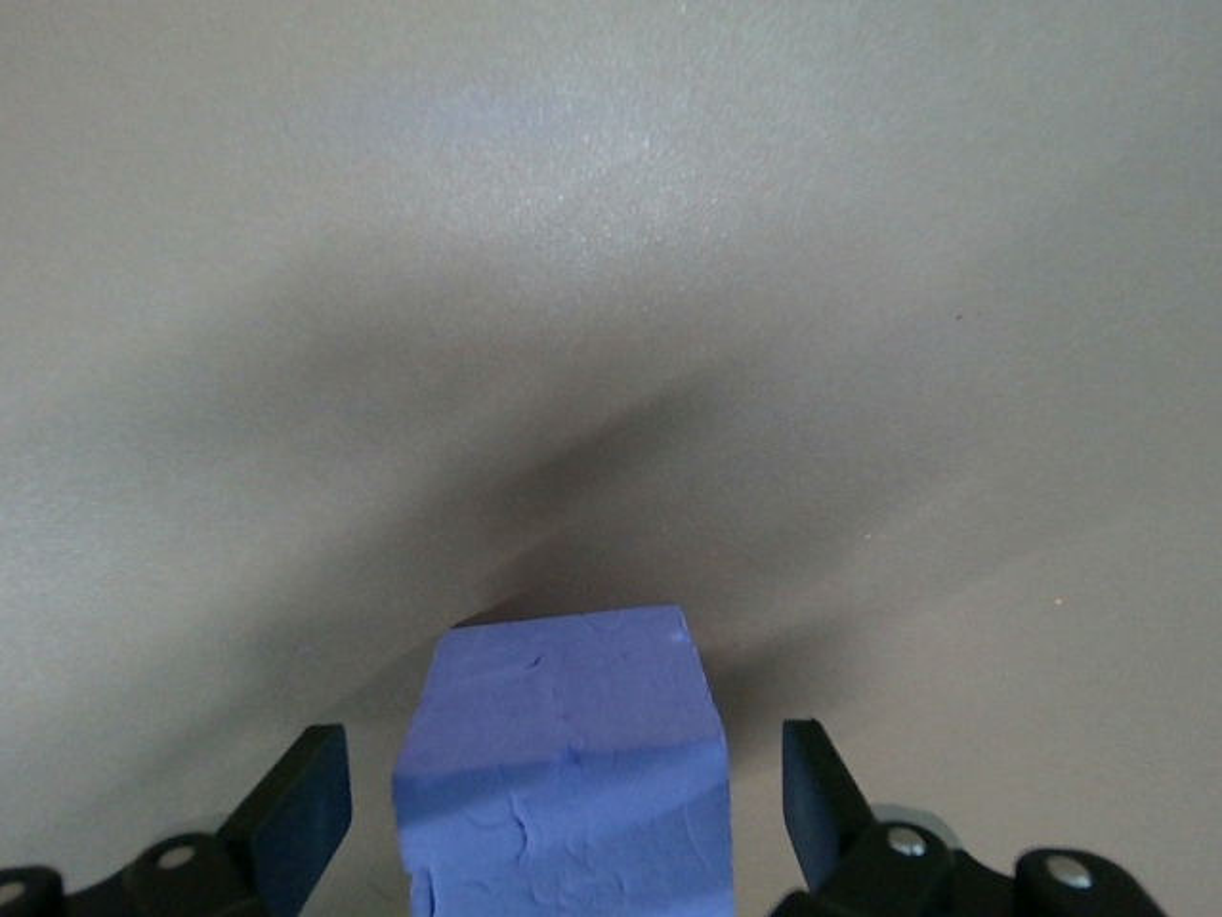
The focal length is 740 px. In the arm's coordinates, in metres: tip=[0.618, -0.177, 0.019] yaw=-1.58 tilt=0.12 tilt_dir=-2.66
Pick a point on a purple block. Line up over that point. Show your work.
Purple block: at (562, 772)
Going straight down, the gripper lands at: (567, 730)
Error right in the image ~ -0.001 m
Error up in the image ~ 0.014 m, after correcting for the viewing angle (in raw pixels, the point is below the landing spot)
Image right, in the arm's axes = (cos(yaw), sin(yaw)) = (cos(-1.58), sin(-1.58)) = (-0.009, -1.000)
Image up, in the arm's axes = (-sin(yaw), cos(yaw)) = (1.000, -0.009)
Move = error right * image right + error up * image up = -0.001 * (-0.009, -1.000) + 0.014 * (1.000, -0.009) = (0.014, 0.001) m
New position = tip + move = (0.618, -0.177) + (0.014, 0.001) = (0.632, -0.176) m
Length of the move = sqrt(0.014**2 + 0.001**2) = 0.014 m
Lined up already (within 0.02 m)? 0.014 < 0.02, so yes
